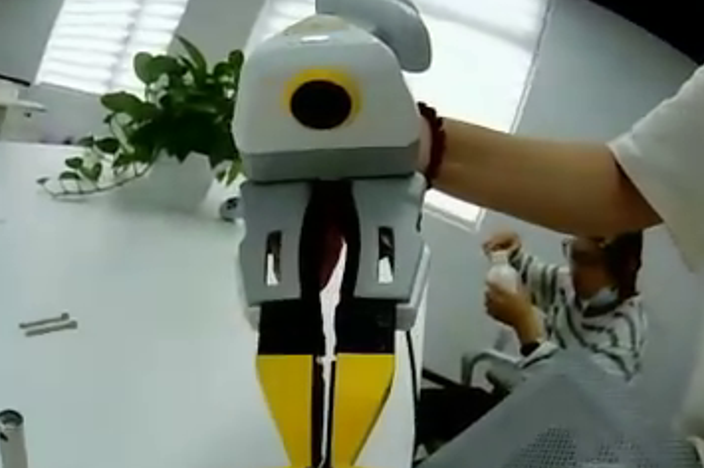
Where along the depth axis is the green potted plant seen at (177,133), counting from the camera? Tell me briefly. Estimated at 29.1 inches.
